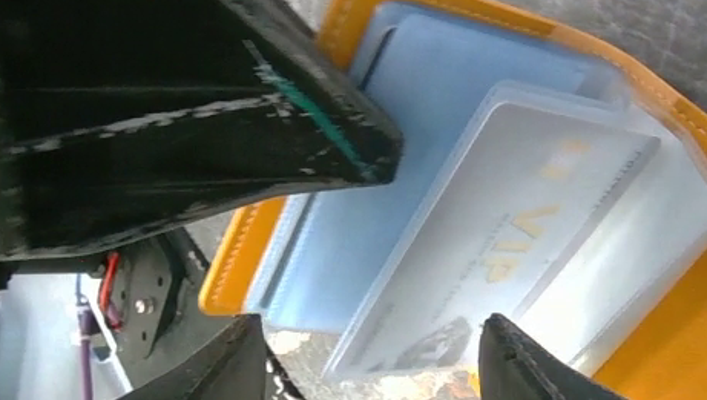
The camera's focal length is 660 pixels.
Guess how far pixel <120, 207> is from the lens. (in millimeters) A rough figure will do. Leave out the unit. 126
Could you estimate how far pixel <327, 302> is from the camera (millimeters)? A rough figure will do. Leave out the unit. 176
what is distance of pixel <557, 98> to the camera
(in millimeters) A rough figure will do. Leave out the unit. 142
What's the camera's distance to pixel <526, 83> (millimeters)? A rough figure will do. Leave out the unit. 146
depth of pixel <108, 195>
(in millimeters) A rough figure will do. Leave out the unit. 126
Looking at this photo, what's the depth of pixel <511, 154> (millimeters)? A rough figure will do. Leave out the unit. 144
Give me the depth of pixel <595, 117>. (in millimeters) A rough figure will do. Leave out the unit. 144
